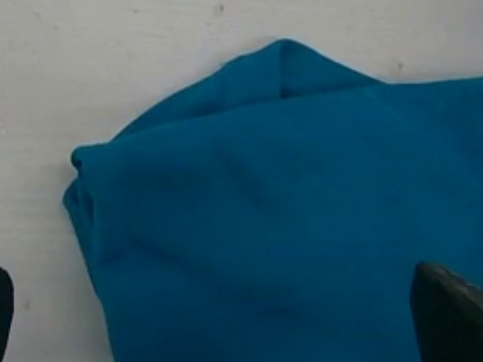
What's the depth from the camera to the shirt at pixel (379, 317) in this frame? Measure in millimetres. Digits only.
235

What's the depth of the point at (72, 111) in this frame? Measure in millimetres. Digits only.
237

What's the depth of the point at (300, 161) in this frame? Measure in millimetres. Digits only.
234

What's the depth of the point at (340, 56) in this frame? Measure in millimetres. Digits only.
264

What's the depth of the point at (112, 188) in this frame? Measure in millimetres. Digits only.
214

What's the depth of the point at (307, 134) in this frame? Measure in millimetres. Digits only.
236

